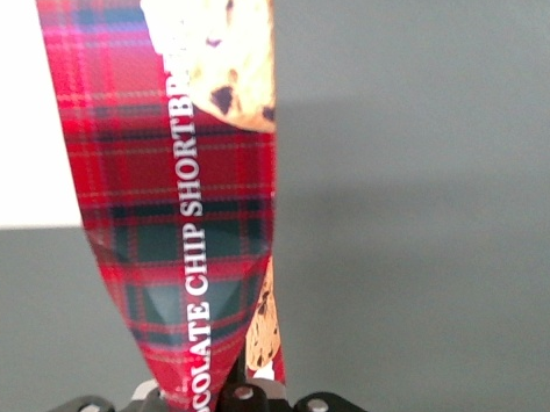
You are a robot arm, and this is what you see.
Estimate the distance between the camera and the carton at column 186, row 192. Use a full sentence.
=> The carton at column 186, row 192 sits 0.087 m from the camera.
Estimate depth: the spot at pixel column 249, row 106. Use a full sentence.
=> The range from the camera to the spot at pixel column 249, row 106 is 0.084 m.
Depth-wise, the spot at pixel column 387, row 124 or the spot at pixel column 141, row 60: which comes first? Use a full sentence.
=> Checking the spot at pixel column 387, row 124 against the spot at pixel column 141, row 60, the one with less depth is the spot at pixel column 141, row 60.
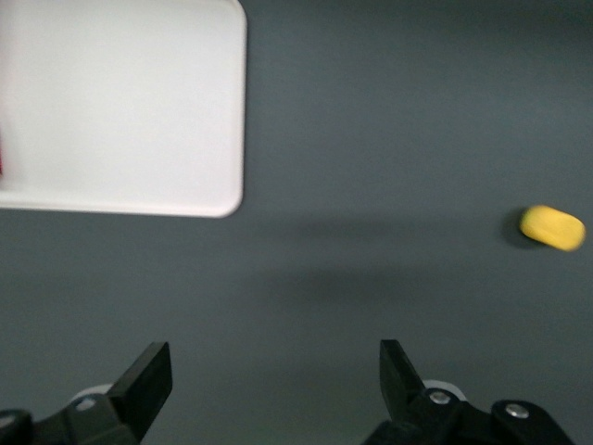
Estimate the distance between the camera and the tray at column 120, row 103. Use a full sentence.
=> The tray at column 120, row 103 sits 0.437 m from the camera.
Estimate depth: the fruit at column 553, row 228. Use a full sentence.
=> The range from the camera to the fruit at column 553, row 228 is 0.487 m.
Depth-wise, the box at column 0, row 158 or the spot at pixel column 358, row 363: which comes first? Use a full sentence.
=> Checking the box at column 0, row 158 against the spot at pixel column 358, row 363, the one with less depth is the box at column 0, row 158.
